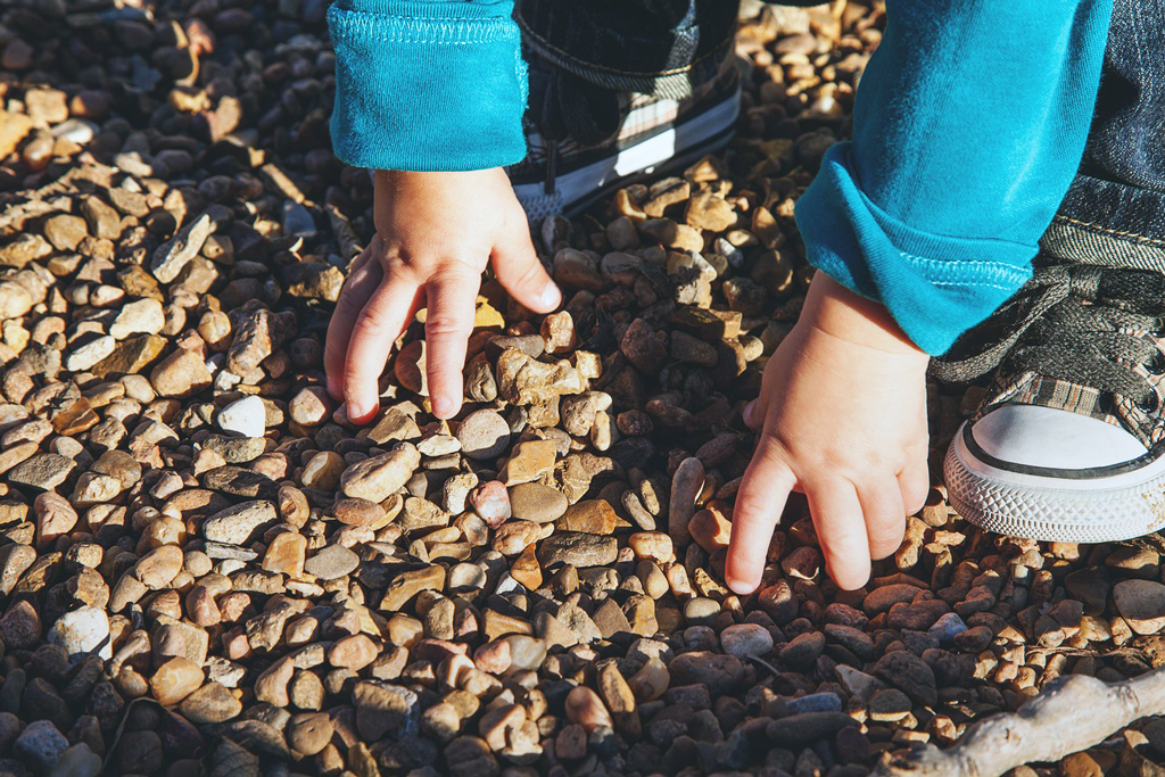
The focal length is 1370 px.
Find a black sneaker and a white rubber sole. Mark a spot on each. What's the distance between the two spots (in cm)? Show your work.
Black sneaker: pixel (616, 138), depth ≈ 56.7 cm
White rubber sole: pixel (633, 162), depth ≈ 57.2 cm
Offset in the image plane ≈ 1.2 cm
Depth offset = 57.2 - 56.7 = 0.5 cm
Total distance = √(offset in the image plane² + depth offset²) = √(1.2² + 0.5²) = 1.3 cm
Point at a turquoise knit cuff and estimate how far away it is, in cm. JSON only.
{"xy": [907, 259], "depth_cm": 40.9}
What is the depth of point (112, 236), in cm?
54.1
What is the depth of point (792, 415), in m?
0.432
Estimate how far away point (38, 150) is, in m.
0.586
